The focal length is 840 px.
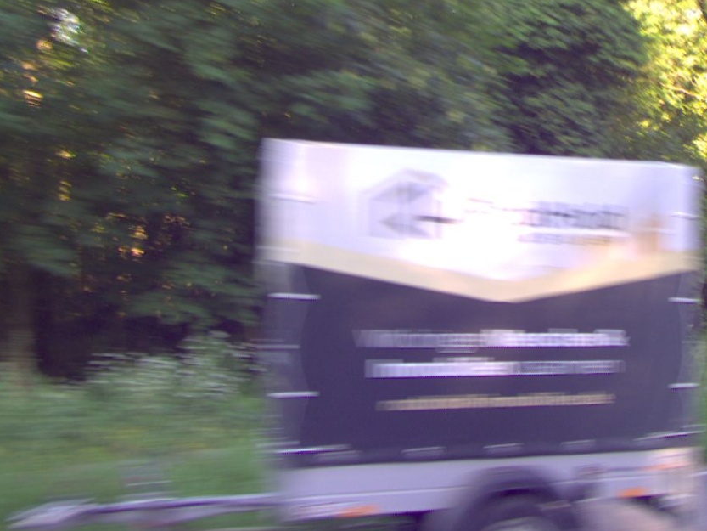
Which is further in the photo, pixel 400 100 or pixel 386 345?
pixel 400 100

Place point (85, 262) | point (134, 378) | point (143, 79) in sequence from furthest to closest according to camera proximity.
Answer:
point (85, 262)
point (143, 79)
point (134, 378)

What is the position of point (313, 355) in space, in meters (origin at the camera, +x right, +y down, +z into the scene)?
(-0.17, 0.40, 3.89)

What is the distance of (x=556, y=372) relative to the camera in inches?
160

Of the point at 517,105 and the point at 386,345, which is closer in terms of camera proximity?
the point at 386,345

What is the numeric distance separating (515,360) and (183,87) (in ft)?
20.7

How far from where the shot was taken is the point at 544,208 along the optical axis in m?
4.09

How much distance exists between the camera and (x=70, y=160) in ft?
30.9

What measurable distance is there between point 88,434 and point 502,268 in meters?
5.43

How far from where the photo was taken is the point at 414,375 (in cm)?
392

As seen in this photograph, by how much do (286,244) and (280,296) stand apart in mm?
230

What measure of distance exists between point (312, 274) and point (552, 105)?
1036 centimetres

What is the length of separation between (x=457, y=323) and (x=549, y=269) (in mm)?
552

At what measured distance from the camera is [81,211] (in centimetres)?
953

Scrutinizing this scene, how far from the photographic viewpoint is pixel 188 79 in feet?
30.8

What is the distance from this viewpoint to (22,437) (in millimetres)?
8200

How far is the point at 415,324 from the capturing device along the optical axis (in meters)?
3.98

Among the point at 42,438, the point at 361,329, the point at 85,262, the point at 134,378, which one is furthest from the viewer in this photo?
the point at 85,262

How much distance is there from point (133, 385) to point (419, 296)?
276 cm

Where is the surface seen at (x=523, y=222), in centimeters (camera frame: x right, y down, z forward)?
(84, -21, 409)

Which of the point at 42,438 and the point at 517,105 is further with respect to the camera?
the point at 517,105

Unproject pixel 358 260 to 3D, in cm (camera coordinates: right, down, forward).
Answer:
(3, -2, 396)

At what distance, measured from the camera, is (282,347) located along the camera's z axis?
3.90 m
